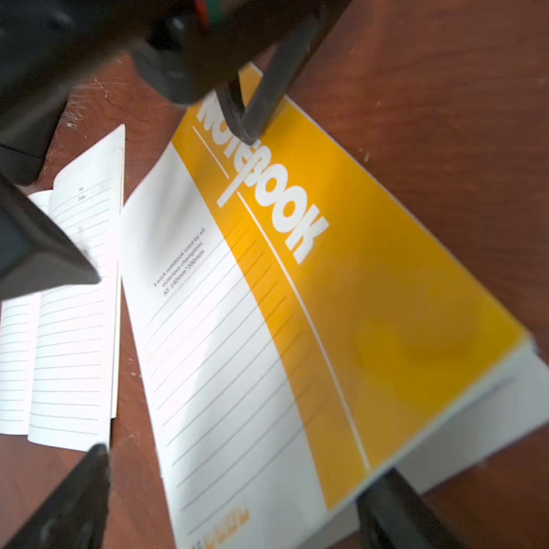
**Question:** For this frame, decide whether the end effector is aligned with the yellow-and-white notebook @ (335, 358) to within 2 cm. (Y/N)
**Answer:** N

**Question:** Determine the axial distance between the fingertips and the yellow-and-white notebook @ (335, 358).
**Answer:** 3.6 cm

